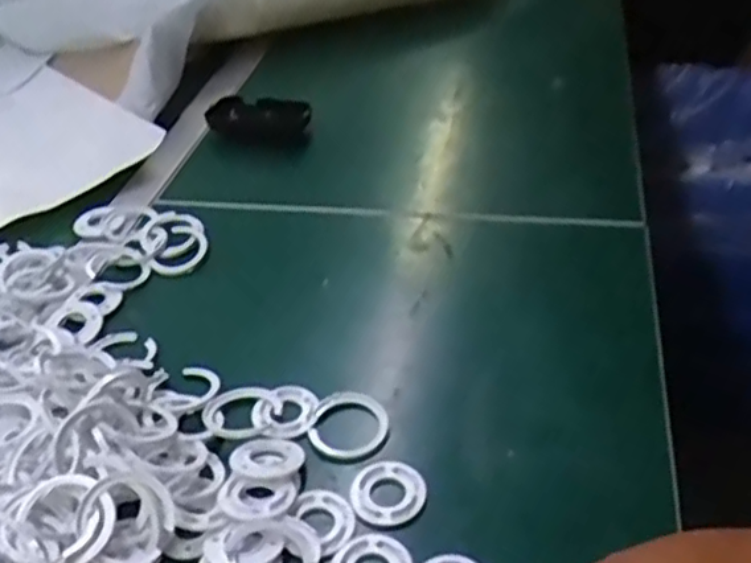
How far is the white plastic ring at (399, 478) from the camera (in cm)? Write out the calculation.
Edges: (349, 494), (427, 494)
True size ~ 4.6 cm
Size in pixels = 427 - 349 = 78 px
Focal length ~ 800 px
Depth = focal length * true size / size in pixels = 800 * 4.6 / 78 = 47.2 cm
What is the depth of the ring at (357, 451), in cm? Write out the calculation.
Edges: (307, 430), (389, 429)
True size ~ 5.2 cm
Size in pixels = sqrt((389 - 307)**2 + (430 - 429)**2) = 82 px
Depth = focal length * true size / size in pixels = 800 * 5.2 / 82 = 50.7 cm
